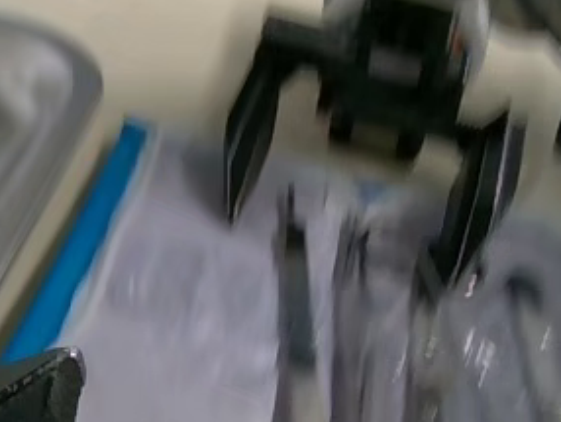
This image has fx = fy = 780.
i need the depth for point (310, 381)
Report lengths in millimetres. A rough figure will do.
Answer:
Its depth is about 198 mm.
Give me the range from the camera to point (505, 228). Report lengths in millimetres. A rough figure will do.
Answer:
About 271 mm.
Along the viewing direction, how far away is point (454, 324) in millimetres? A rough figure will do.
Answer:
Somewhere near 224 mm.
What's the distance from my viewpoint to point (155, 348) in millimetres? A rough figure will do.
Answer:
Around 197 mm.
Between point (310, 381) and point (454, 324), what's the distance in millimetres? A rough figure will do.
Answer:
I get 51 mm.
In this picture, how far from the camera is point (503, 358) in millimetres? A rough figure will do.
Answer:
216 mm, roughly.
